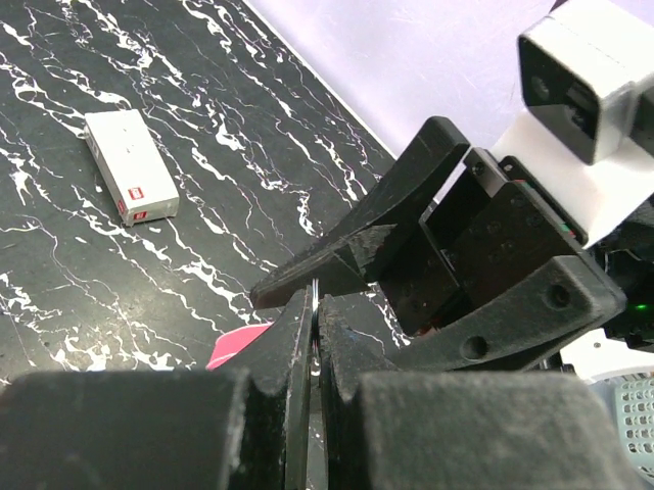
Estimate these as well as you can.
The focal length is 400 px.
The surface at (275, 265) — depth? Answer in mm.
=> ~477mm
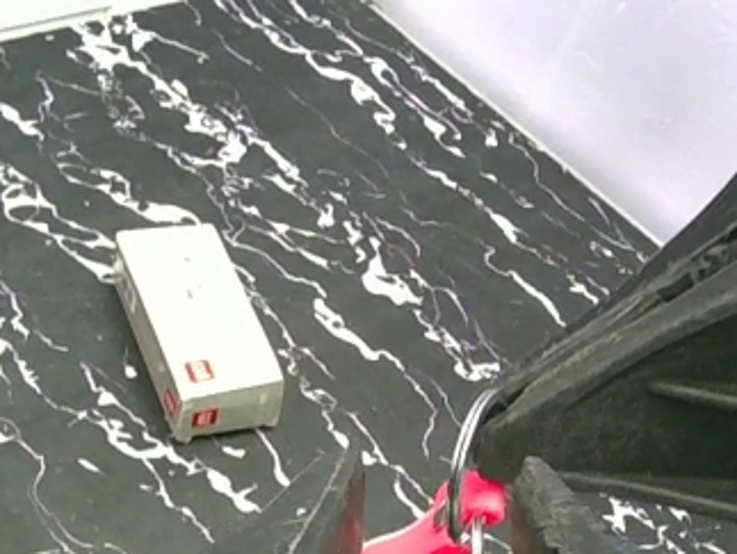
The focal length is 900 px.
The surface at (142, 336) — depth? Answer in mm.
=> ~468mm
